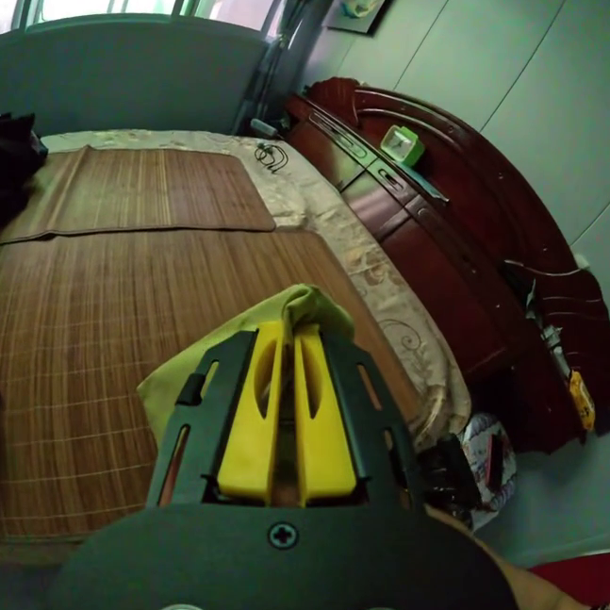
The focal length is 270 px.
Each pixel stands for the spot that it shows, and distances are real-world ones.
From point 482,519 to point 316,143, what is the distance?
2.330 meters

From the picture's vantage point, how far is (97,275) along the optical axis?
66.3 cm

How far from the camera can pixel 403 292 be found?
1.145 meters

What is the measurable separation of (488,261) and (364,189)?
785 mm

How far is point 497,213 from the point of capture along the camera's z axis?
104.0 centimetres

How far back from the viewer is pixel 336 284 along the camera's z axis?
1.113 metres

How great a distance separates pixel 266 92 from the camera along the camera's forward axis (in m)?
2.207

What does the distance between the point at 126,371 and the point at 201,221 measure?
2.269 feet

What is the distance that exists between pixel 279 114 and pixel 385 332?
2.522m

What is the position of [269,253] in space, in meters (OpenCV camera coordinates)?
(-0.144, -0.212, 1.058)

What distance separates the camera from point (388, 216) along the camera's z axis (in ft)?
4.322

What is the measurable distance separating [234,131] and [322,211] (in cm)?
182.1

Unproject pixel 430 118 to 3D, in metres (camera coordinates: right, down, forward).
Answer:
(0.736, -1.083, 1.232)

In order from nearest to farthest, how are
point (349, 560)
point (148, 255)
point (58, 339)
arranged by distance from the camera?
point (349, 560) < point (58, 339) < point (148, 255)

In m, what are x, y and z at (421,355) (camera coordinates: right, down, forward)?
(0.471, 0.195, 0.993)

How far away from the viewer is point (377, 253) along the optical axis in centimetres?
125.6

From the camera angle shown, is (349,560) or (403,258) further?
(403,258)

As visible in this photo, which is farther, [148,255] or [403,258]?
[403,258]

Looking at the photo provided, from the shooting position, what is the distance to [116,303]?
0.643 m

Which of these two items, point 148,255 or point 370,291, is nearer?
point 148,255

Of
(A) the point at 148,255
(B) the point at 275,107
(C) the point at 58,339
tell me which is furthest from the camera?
(B) the point at 275,107

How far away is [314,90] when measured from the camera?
2003mm

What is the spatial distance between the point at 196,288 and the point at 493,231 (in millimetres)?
1315
